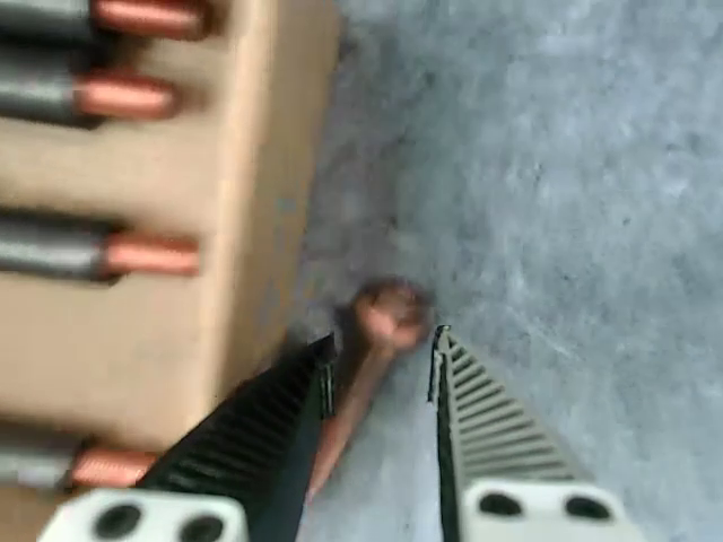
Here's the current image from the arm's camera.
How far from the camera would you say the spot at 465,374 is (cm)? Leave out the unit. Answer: 10.7
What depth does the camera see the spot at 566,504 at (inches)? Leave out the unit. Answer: 3.1
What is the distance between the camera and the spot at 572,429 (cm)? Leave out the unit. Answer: 13.0
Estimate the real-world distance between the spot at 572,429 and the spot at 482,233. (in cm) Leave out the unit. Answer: 5.8
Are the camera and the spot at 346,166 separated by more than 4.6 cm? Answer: yep
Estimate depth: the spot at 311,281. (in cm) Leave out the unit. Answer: 12.1
